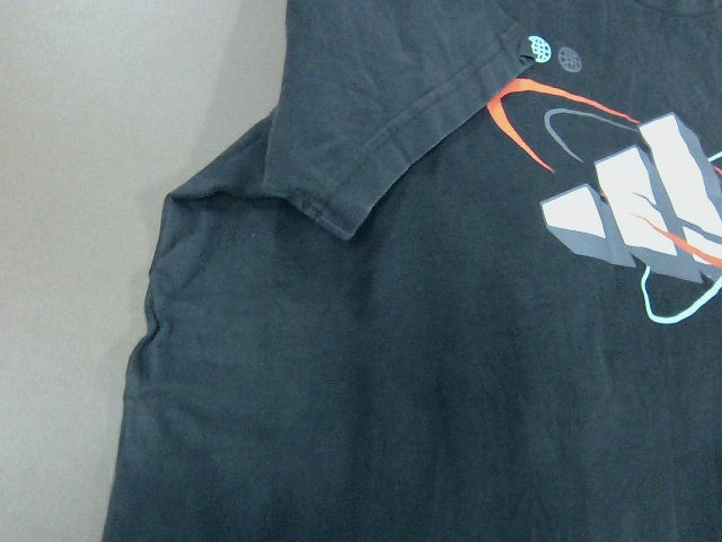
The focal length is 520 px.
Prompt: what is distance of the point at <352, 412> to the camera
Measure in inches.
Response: 8.8

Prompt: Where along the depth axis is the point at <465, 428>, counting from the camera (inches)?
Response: 9.2

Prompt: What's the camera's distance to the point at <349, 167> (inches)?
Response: 8.9

